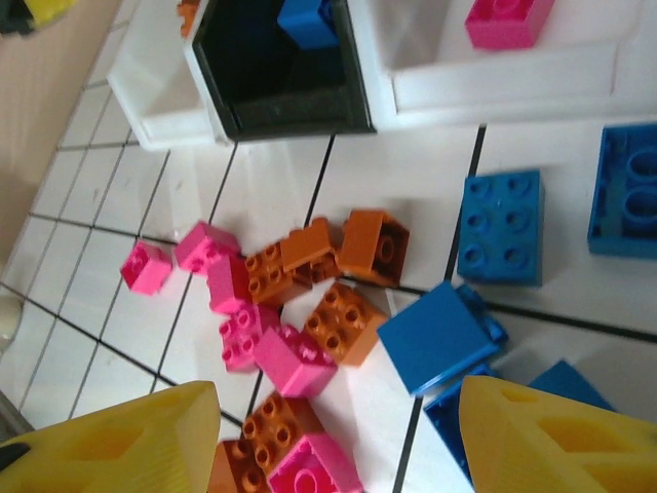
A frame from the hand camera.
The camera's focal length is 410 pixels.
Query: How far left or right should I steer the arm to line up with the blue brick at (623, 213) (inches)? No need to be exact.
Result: About 4 inches right, I think.
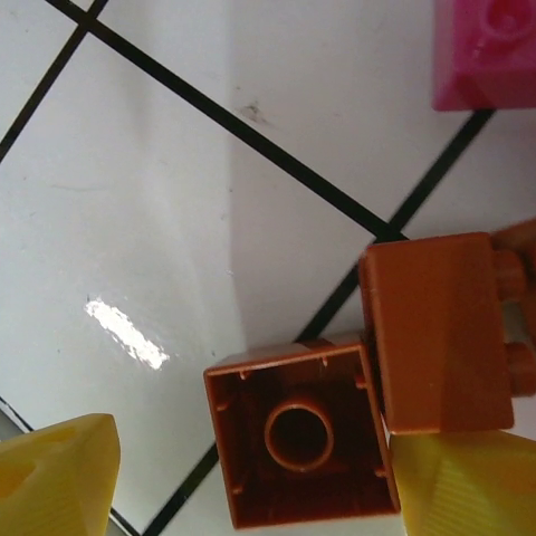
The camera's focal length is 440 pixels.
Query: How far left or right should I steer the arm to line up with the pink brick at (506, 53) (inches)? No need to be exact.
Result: About 2 inches right, I think.
